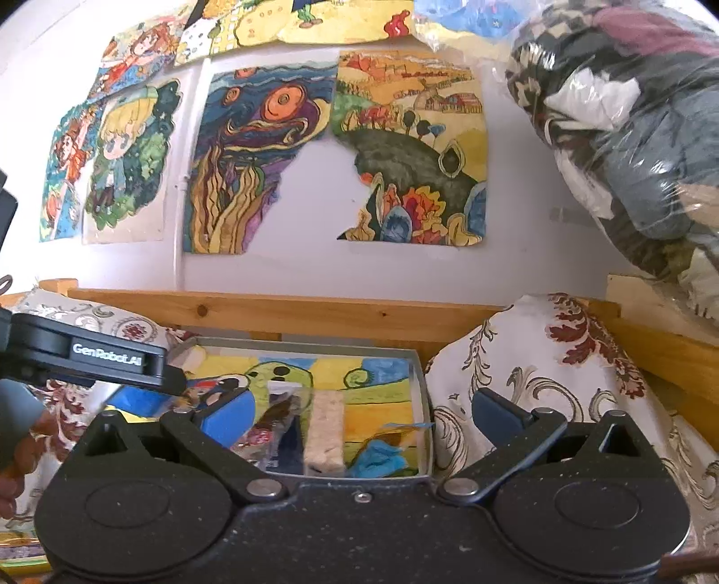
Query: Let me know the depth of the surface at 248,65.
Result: 492 mm.
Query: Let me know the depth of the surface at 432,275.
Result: 532 mm.
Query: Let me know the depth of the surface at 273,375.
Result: 450 mm.
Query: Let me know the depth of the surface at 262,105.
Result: 504 mm.
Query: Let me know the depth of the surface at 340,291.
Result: 544 mm.
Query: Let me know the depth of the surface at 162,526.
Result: 38 mm.
